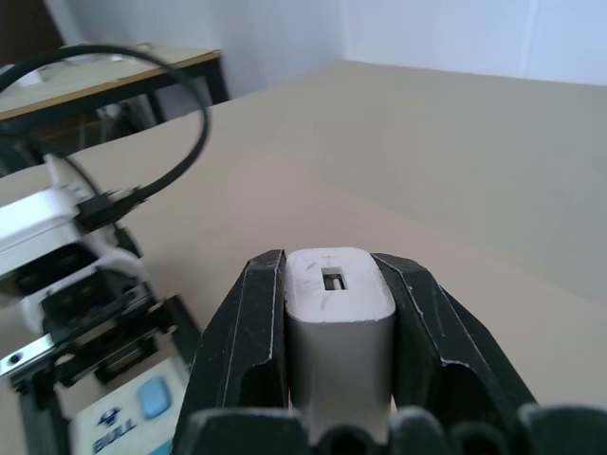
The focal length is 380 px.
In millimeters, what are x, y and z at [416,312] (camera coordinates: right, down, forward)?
(21, 15, 67)

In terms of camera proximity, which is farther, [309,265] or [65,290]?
[65,290]

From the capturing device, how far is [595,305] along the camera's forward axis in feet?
0.745

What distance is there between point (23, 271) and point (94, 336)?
1.93 inches

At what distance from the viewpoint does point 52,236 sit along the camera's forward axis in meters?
0.161

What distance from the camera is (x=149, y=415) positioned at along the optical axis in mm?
175

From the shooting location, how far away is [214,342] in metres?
0.062

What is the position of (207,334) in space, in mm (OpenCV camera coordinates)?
(-15, 18, 64)

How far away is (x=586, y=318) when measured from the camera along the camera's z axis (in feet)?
0.721

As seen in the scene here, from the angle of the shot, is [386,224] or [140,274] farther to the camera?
[386,224]

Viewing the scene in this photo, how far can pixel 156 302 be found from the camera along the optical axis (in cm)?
20.9

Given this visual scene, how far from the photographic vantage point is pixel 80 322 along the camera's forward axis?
7.17 inches

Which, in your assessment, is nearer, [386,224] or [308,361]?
[308,361]

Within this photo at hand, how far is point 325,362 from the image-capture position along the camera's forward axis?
0.238 feet

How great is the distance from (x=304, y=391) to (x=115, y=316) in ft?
0.489

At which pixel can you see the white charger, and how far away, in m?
[340,327], 0.070 m

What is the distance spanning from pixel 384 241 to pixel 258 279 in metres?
0.244

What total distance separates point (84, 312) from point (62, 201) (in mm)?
58
